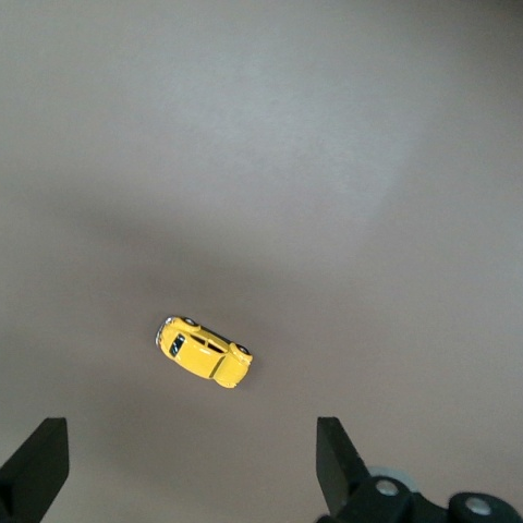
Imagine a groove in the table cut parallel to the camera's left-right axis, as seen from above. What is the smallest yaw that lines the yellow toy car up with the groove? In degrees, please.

33

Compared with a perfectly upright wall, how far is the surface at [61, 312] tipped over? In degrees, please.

90

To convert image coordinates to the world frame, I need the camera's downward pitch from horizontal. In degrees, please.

77

